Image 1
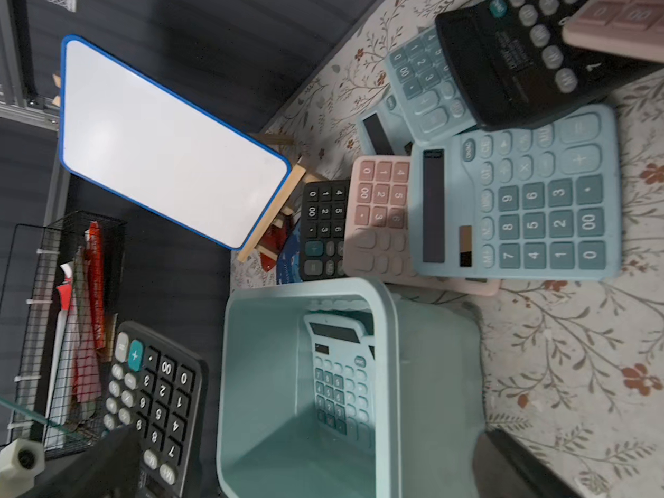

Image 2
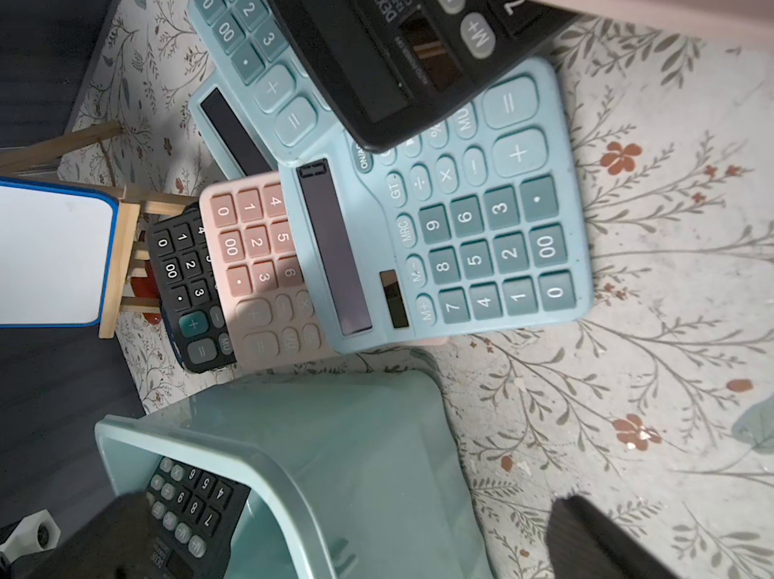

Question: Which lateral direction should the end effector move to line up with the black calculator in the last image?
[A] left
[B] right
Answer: [A] left

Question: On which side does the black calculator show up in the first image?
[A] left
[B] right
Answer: [B] right

